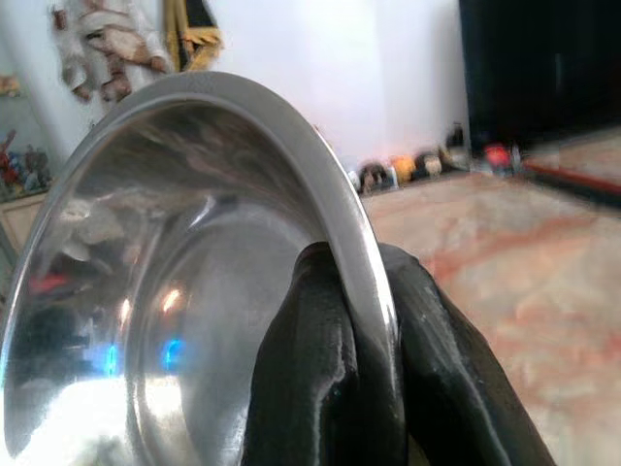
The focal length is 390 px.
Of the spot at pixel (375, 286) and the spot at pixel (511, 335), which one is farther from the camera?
The spot at pixel (511, 335) is further.
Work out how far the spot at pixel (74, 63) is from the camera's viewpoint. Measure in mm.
The camera is 1185 mm from the spot at pixel (74, 63).
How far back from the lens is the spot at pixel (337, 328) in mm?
I'd estimate 59 mm.
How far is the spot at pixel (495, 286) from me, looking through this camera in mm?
It's about 424 mm away.
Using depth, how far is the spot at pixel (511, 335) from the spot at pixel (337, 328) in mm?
Around 345 mm, point to point.
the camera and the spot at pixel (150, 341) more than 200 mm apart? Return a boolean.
false
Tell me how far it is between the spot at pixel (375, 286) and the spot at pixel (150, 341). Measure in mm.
About 132 mm.
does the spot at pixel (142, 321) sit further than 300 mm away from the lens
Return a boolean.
false
